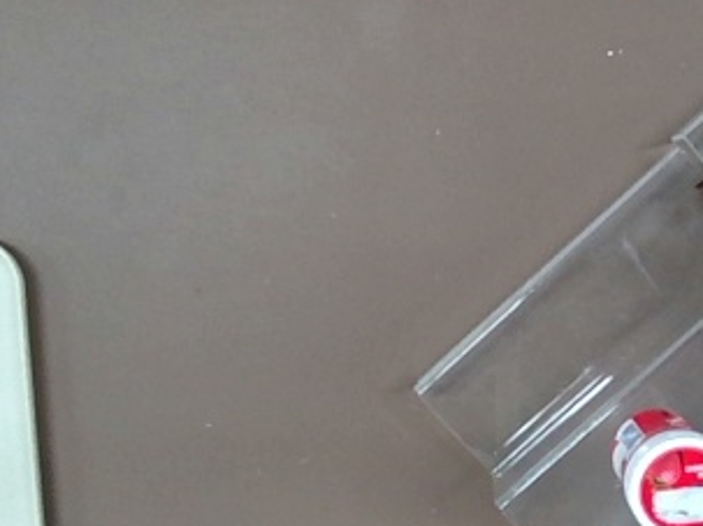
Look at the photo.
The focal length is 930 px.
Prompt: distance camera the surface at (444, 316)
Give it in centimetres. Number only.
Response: 59.2

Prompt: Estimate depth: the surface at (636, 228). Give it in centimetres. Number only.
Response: 56.6

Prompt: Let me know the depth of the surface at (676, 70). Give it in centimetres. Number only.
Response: 56.1

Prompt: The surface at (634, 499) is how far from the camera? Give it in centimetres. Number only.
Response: 39.5

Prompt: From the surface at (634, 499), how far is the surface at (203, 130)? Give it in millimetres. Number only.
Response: 360

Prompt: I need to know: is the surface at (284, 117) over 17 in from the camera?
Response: yes

